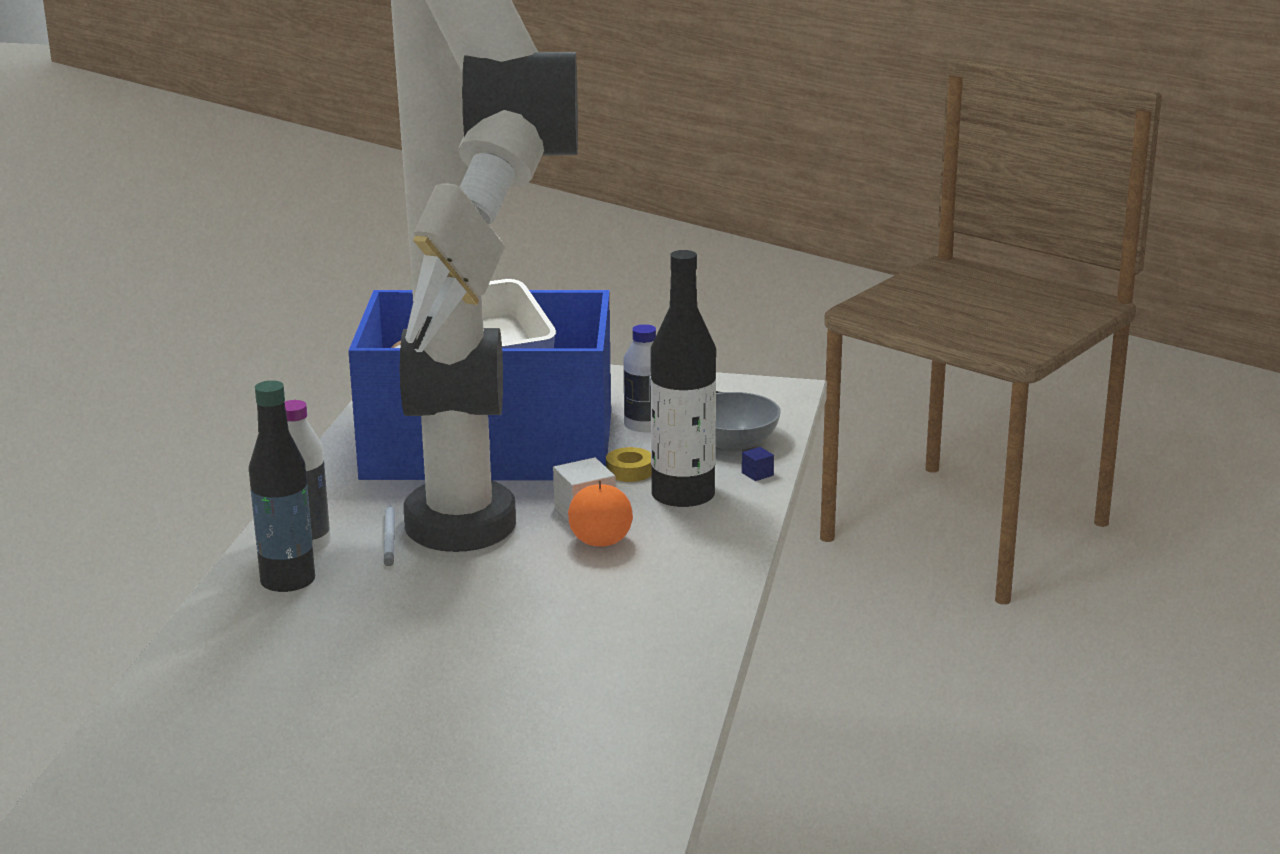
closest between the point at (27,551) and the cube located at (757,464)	cube located at (757,464)
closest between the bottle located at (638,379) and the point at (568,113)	point at (568,113)
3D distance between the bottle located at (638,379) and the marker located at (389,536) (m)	0.42
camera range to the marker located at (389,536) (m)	2.19
